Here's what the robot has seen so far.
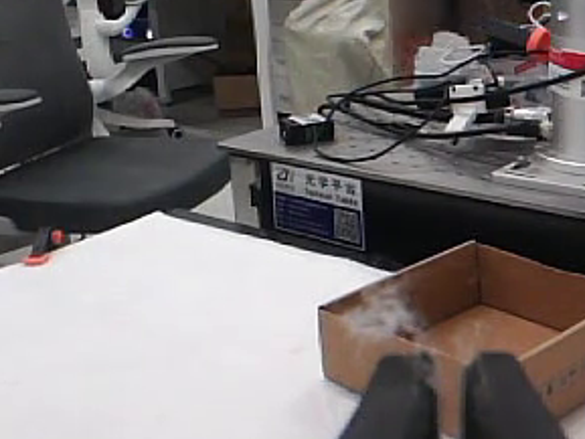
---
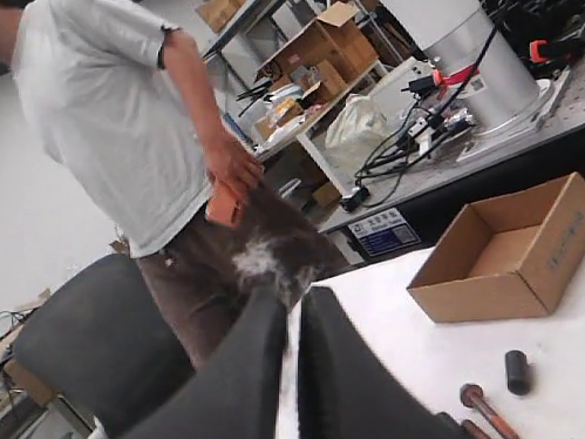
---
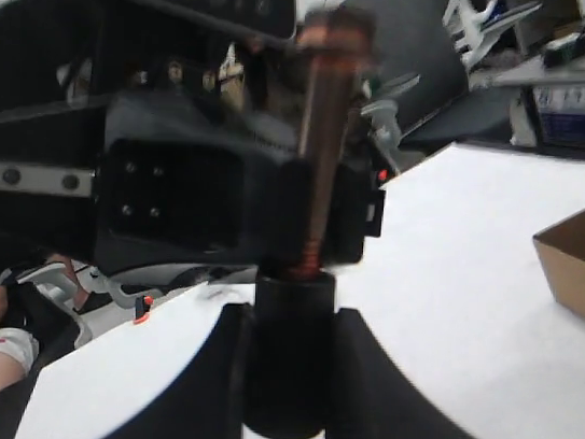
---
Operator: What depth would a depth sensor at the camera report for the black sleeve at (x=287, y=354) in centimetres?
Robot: 11.0
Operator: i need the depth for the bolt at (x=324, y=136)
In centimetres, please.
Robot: 10.9
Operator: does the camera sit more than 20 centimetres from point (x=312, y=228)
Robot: no
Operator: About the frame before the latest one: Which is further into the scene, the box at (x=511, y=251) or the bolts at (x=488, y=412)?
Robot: box
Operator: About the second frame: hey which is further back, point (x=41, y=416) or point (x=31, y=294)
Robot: point (x=31, y=294)
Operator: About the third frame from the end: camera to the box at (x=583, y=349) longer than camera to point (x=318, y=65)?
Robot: no
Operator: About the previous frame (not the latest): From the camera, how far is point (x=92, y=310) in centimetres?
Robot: 175.7
